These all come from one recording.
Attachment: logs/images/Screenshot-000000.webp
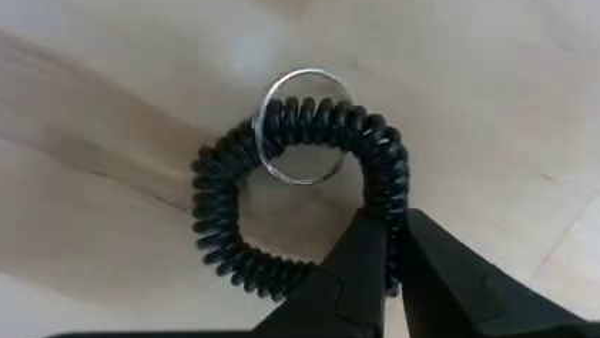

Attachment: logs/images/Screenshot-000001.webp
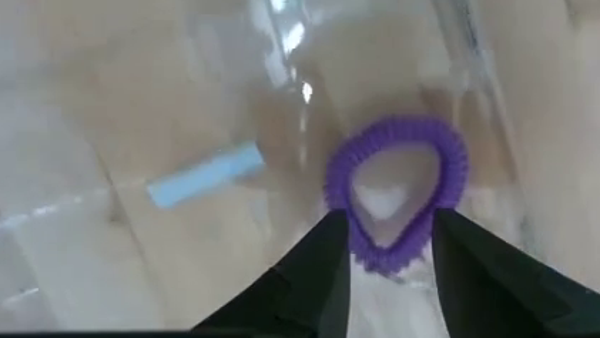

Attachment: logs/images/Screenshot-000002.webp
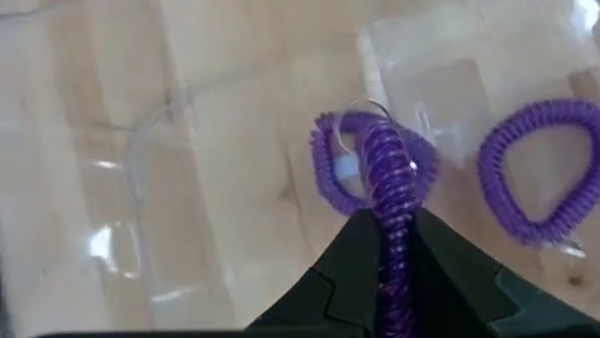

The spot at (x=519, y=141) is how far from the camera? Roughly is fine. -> 17 centimeters
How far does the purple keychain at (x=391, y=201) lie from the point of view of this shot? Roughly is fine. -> 10 centimeters
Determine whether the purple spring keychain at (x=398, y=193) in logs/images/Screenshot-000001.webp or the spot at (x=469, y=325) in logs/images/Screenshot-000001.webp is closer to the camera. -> the spot at (x=469, y=325) in logs/images/Screenshot-000001.webp
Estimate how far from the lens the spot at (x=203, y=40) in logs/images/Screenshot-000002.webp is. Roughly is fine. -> 23 centimeters
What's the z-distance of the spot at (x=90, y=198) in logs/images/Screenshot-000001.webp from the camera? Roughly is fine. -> 19 centimeters
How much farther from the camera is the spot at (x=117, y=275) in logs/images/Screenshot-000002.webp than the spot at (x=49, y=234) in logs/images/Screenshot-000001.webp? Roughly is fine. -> 5 centimeters
